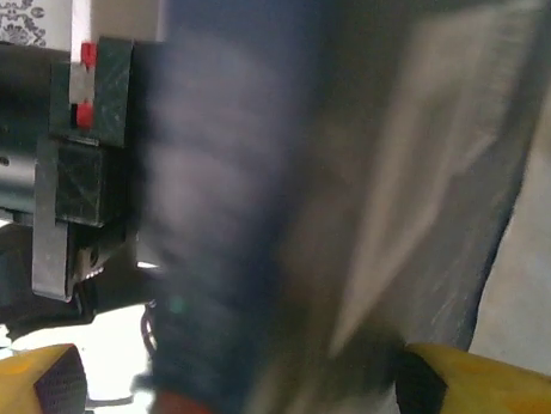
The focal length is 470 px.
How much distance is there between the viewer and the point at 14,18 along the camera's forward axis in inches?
20.14

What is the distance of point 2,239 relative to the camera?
1.051ft

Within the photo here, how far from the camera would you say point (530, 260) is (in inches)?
5.64

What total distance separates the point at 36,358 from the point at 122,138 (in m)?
0.049

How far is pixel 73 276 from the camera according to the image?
116 mm

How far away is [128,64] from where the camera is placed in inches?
3.89

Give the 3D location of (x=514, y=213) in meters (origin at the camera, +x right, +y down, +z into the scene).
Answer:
(0.070, 0.002, 0.144)

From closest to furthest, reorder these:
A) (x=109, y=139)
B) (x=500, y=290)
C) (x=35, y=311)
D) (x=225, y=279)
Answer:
1. (x=225, y=279)
2. (x=109, y=139)
3. (x=500, y=290)
4. (x=35, y=311)

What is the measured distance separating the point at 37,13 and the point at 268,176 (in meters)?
0.583

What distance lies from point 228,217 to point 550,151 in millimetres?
110

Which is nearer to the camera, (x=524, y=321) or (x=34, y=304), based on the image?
(x=524, y=321)

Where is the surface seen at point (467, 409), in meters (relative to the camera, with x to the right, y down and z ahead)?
(0.027, 0.029, 0.070)

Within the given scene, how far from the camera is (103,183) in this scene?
106 millimetres

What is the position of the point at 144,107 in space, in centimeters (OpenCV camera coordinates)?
(-3.1, -2.4, 10.9)

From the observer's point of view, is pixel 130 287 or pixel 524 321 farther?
pixel 130 287

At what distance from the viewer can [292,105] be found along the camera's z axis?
5.7cm

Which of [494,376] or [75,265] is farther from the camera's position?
[75,265]

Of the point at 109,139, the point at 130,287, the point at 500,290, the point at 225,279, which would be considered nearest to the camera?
the point at 225,279

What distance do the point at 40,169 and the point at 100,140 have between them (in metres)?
0.017

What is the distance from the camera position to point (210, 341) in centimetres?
6.6

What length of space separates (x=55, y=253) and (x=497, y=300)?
13.1cm

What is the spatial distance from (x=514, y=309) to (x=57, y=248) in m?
0.133

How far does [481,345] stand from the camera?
160mm
